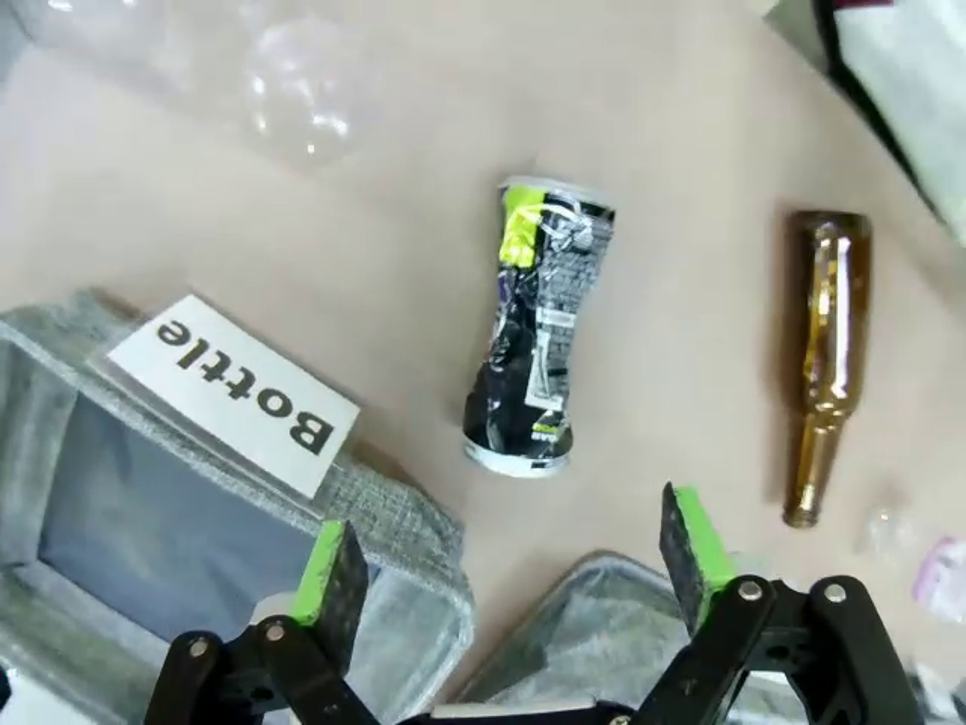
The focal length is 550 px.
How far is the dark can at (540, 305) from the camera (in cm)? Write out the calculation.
True size: about 13.0 cm
Opposite edges: (513, 476), (561, 182)
Size in the image = sqrt((561 - 513)^2 + (476 - 182)^2) = 298 px
Distance = focal length * true size / size in the image = 550 * 13.0 / 298 = 24.0 cm
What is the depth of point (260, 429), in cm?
22.0
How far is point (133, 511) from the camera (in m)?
0.275
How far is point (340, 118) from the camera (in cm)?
24.8
